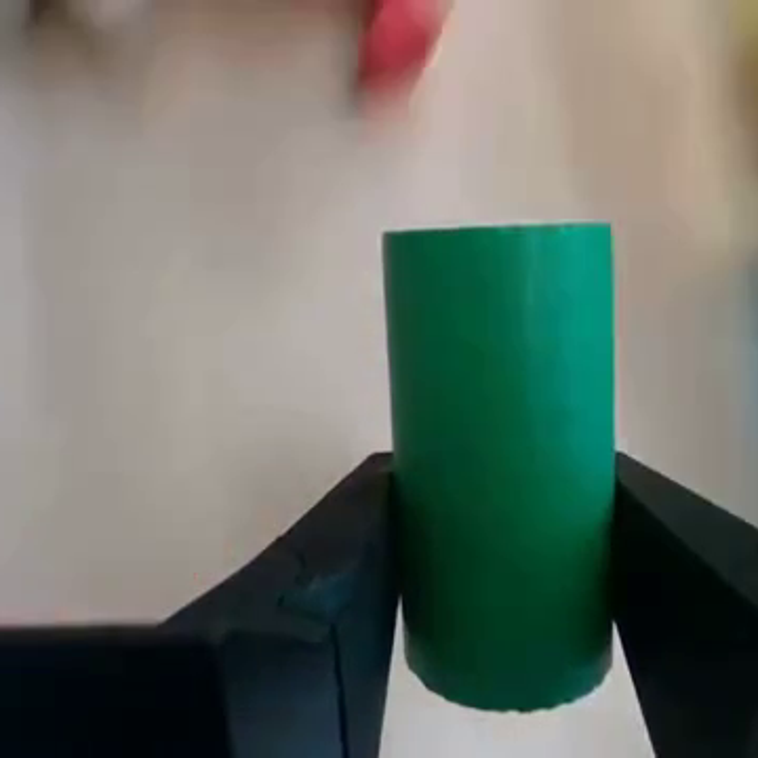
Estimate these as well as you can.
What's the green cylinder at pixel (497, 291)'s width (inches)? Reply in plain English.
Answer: That'd be about 1.1 inches.
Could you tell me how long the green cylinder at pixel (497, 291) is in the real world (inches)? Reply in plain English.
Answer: I make the green cylinder at pixel (497, 291) about 2.3 inches.
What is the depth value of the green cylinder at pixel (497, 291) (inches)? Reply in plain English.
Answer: Looks like 3.1 inches.
